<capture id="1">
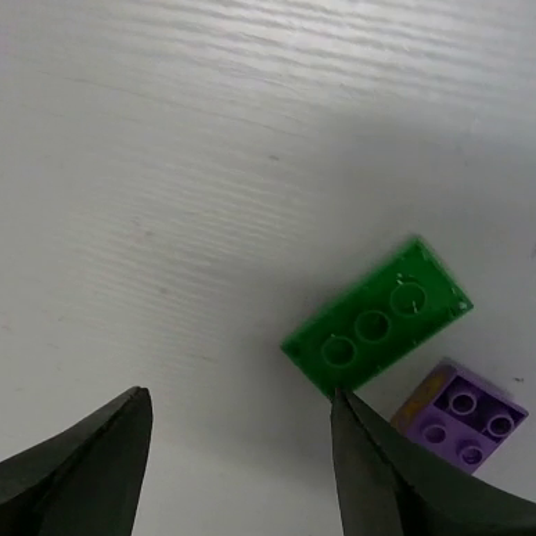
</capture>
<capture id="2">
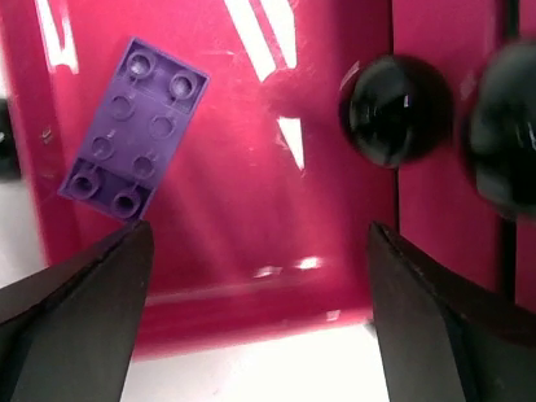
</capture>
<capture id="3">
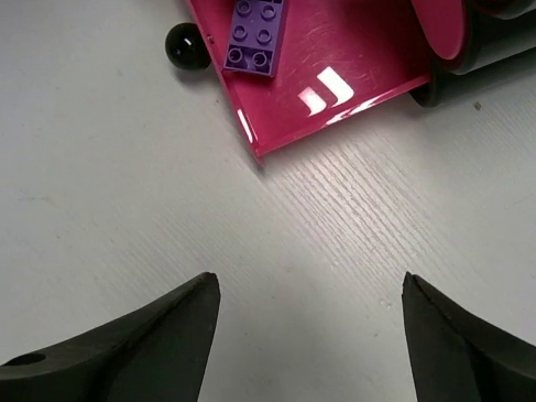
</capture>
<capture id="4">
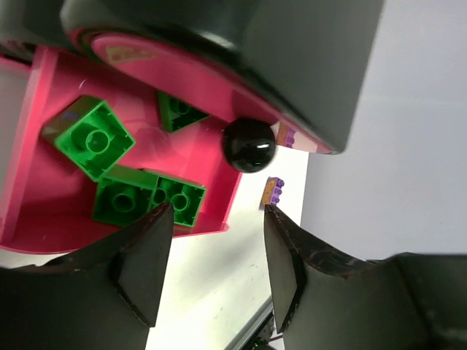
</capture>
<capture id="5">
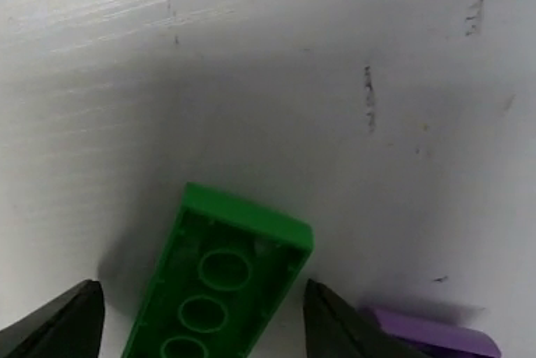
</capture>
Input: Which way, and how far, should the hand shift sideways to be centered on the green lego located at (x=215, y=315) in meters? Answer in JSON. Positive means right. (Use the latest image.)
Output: {"right_m": 0.004}
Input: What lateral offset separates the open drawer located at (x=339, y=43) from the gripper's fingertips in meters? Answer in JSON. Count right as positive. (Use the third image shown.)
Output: {"right_m": 0.013}
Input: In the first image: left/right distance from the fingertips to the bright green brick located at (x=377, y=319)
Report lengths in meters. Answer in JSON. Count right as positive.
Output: {"right_m": 0.047}
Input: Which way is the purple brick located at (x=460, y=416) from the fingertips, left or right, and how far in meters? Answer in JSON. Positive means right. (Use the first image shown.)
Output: {"right_m": 0.078}
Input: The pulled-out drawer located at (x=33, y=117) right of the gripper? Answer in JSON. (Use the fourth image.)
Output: {"result": false}
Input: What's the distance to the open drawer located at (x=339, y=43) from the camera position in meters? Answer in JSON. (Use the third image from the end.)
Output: {"result_m": 0.297}
